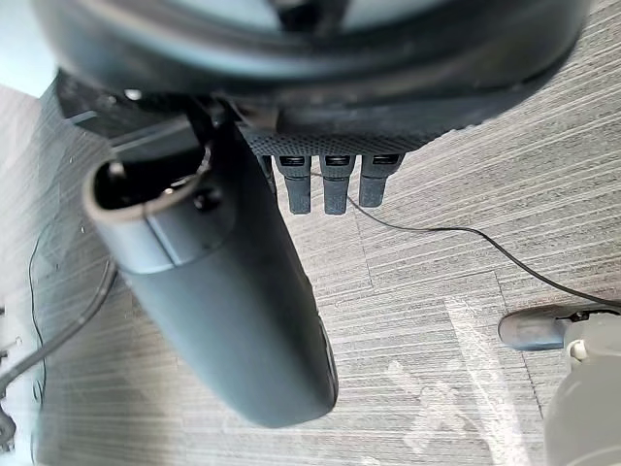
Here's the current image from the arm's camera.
How far off is the point at 233,104 from whoever took this picture?
A: 33 millimetres B: 53 millimetres C: 21 millimetres D: 13 millimetres
Answer: B
How far off is the point at 585,202 from whoever took this picture?
A: 1084 millimetres B: 739 millimetres C: 504 millimetres
Answer: C
How far off is the point at 333,403 from whoever took this picture?
A: 84 millimetres B: 19 millimetres C: 174 millimetres D: 40 millimetres
Answer: A
How far off is the point at 511,321 from whoever took this picture?
A: 539 millimetres B: 254 millimetres
Answer: A
How far off is the point at 273,341 from whoever took this picture?
A: 62 millimetres B: 21 millimetres C: 36 millimetres D: 12 millimetres
Answer: A
